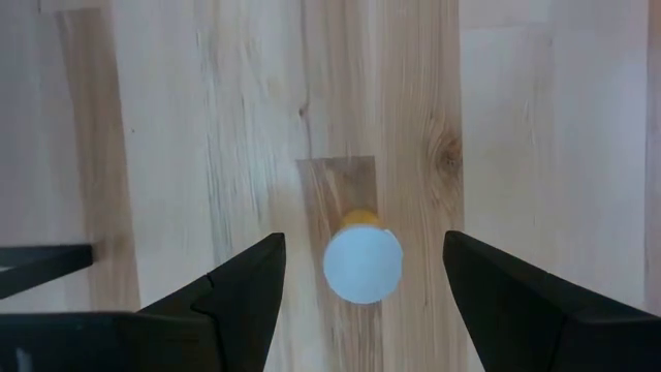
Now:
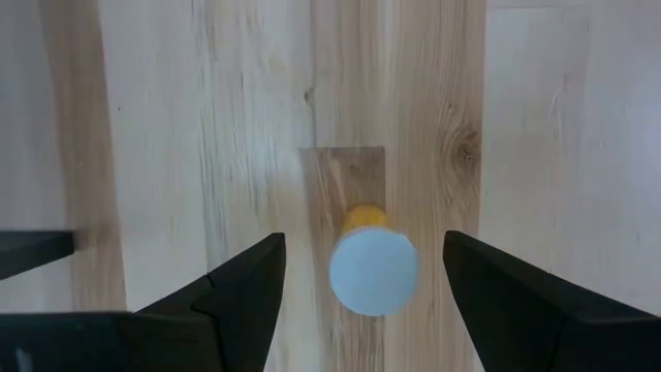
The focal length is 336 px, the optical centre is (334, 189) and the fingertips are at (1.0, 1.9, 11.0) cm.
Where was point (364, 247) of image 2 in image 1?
[354, 243]
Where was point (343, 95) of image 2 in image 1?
[334, 110]
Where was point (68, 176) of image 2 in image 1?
[87, 193]
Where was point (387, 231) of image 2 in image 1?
[374, 228]
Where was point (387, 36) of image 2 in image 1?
[372, 56]
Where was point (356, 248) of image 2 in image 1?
[347, 244]
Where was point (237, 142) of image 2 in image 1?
[239, 157]
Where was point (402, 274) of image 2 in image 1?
[388, 264]
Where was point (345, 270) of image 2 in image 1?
[337, 263]
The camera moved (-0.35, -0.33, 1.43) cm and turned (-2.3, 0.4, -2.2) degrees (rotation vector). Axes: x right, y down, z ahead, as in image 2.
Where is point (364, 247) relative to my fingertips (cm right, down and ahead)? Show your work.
Same point in image 1: (354, 243)
Lens distortion: small
Corrected for the turn = (354, 243) rotated by (2.3, -0.4, 2.2) degrees = (350, 230)
Shift in y = 230 - 247 = -17 px
Pixels from centre = 230 - 189 = 41 px
Depth = (focal length × move down - pixels from centre × move ahead) / shift = (336 × (-0.33) - 41 × 1.43) / (-17) = (-110.88 - 58.63) / (-17) = -169.51 / (-17) = 10.0 cm
Right of the camera = (x - centre x) × depth / focal length = (364 - 334) × 10.0 / 336 = 0.9 cm
Down from the camera = (y - centre y) × depth / focal length = (247 - 189) × 10.0 / 336 = 1.7 cm
From the fingertips = (right, down, depth) - fingertips = (0.9, 1.7, 10.0) - (1.0, 1.9, 11.0) = (-0.1, -0.2, -1.0) cm
Would closing now pinch that exact spot? yes
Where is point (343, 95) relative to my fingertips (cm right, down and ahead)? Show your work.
Same point in image 1: (334, 110)
Lens distortion: small
Corrected for the turn = (334, 110) rotated by (2.3, -0.4, 2.2) degrees = (335, 96)
Shift in x = 335 - 343 = -8 px, too small to triangulate
Estimated depth ≈ 15.4 cm
Right of the camera = (x - centre x) × depth / focal length = (343 - 334) × 15.4 / 336 = 0.4 cm
Down from the camera = (y - centre y) × depth / focal length = (95 - 189) × 15.4 / 336 = -4.3 cm
From the fingertips = (right, down, depth) - fingertips = (0.4, -4.3, 15.4) - (1.0, 1.9, 11.0) = (-0.6, -6.2, 4.4) cm
Would closing now pinch that exact spot? no
